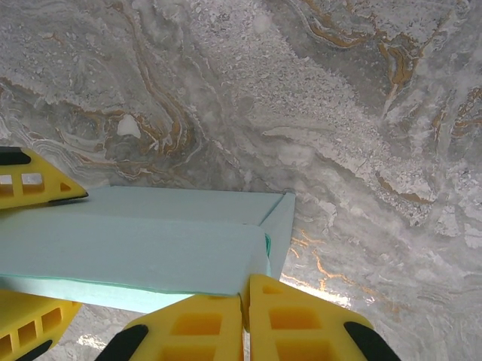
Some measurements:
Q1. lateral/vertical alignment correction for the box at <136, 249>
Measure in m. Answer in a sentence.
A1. Shift 0.04 meters left and 0.01 meters up.

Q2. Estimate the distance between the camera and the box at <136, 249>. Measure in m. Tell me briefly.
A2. Somewhere near 0.10 meters.

